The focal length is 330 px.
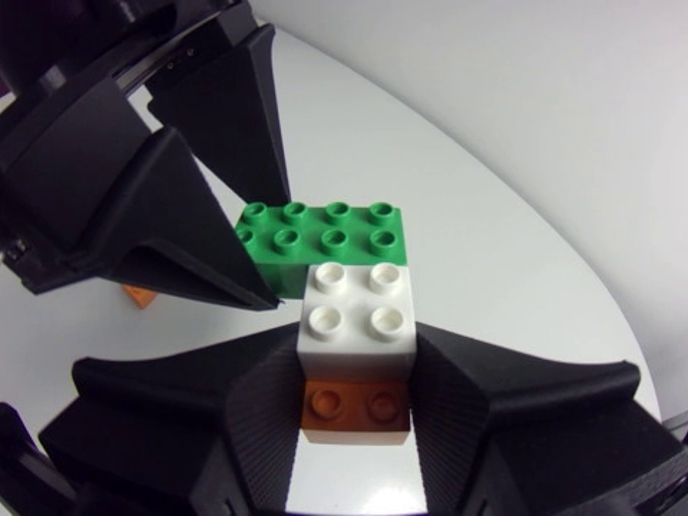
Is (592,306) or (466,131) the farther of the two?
(466,131)

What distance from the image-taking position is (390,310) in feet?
0.29

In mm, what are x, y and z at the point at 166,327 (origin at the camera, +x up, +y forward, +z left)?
(-59, 238, 146)

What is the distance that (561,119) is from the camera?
0.45 metres

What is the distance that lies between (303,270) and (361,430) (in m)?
0.06

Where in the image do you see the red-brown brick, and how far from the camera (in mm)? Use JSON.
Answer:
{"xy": [353, 409], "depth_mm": 89}

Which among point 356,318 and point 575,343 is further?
point 575,343

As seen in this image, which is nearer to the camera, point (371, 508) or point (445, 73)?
point (371, 508)

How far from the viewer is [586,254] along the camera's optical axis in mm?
547

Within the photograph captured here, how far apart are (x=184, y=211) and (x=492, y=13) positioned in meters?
0.62

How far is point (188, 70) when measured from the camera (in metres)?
0.09

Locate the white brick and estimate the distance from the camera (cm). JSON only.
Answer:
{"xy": [361, 307], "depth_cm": 9.5}

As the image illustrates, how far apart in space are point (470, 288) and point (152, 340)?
0.35m

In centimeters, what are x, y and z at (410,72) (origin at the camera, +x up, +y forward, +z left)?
(37.6, 57.7, -13.2)

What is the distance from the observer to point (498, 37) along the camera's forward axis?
1.420 feet

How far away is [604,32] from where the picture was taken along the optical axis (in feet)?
0.99

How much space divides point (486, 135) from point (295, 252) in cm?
58.6

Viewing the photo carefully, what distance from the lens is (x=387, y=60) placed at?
59.1 cm

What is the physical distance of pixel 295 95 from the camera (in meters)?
0.49
